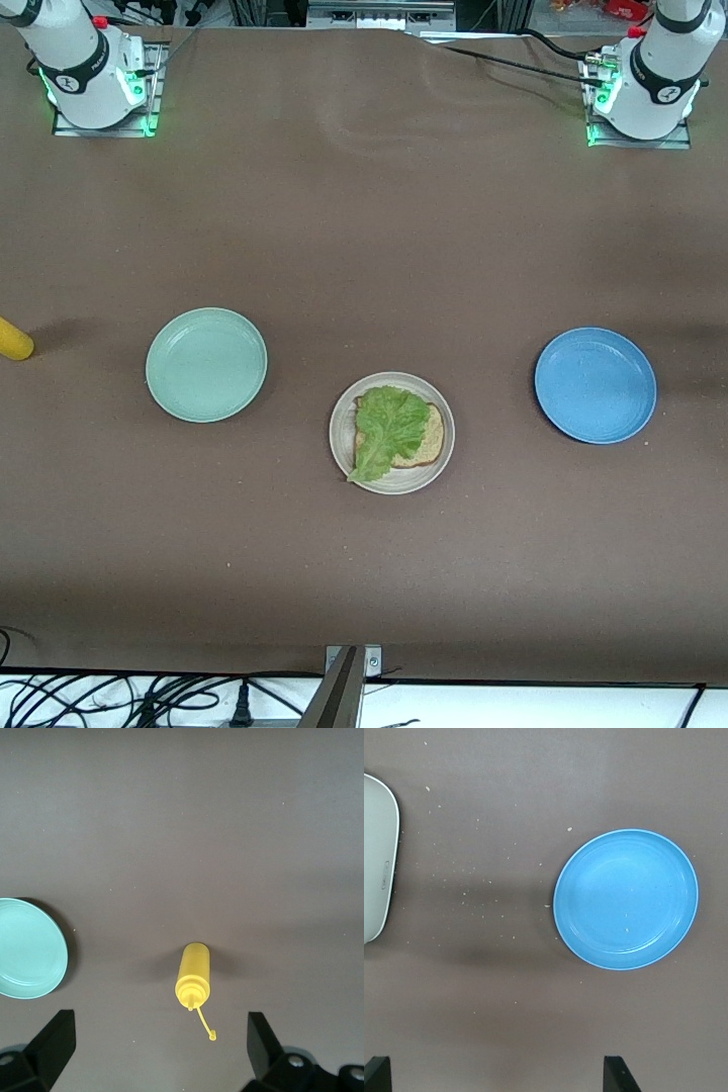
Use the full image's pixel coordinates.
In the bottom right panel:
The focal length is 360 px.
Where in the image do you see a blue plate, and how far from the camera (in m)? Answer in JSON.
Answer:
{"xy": [625, 898], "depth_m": 0.520}

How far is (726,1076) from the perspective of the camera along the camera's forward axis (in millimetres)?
611

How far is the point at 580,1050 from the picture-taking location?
0.585 m

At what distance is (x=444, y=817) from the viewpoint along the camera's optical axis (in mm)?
484

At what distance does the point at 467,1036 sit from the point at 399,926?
0.208 meters

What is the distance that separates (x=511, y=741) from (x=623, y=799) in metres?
0.165

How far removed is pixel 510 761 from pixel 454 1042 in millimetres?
434

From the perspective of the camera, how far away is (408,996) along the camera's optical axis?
546 mm

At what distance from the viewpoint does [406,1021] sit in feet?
1.826

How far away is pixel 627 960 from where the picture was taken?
0.534 meters

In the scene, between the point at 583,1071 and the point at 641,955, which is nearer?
the point at 641,955

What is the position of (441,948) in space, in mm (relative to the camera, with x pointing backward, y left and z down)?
(-530, 157, 58)

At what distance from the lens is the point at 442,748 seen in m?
0.464

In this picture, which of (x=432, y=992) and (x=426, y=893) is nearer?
(x=426, y=893)

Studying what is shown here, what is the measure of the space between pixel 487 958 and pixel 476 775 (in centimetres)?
25.7

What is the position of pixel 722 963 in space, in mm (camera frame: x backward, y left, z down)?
(-560, -268, 82)

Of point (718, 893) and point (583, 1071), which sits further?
point (583, 1071)

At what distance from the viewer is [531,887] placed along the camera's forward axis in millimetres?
515
